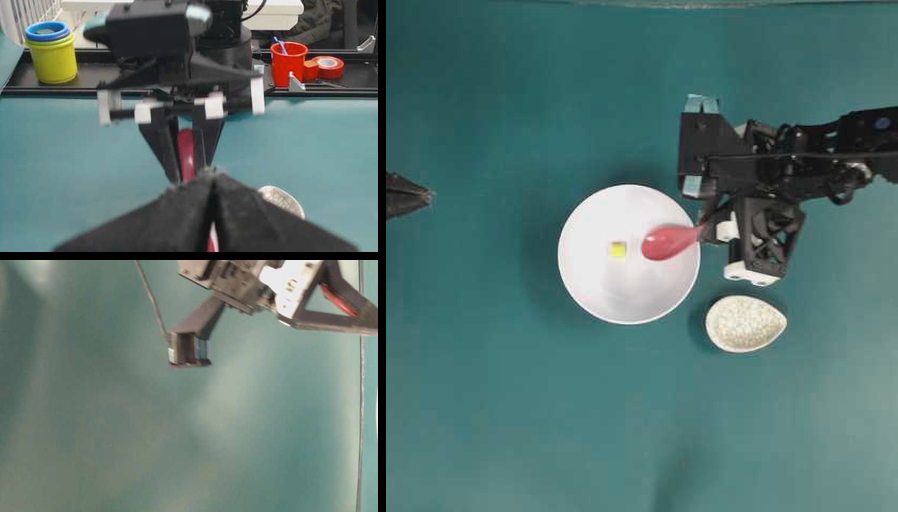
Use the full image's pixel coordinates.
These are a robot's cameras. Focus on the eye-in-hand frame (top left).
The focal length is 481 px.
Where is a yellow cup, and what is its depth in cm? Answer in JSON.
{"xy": [51, 51], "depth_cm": 82.3}
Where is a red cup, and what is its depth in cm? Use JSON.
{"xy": [289, 63], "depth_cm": 84.0}
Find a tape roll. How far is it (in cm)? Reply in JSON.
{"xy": [329, 65], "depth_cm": 89.6}
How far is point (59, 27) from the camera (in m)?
0.867
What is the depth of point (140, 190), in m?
0.610
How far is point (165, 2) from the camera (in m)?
0.359
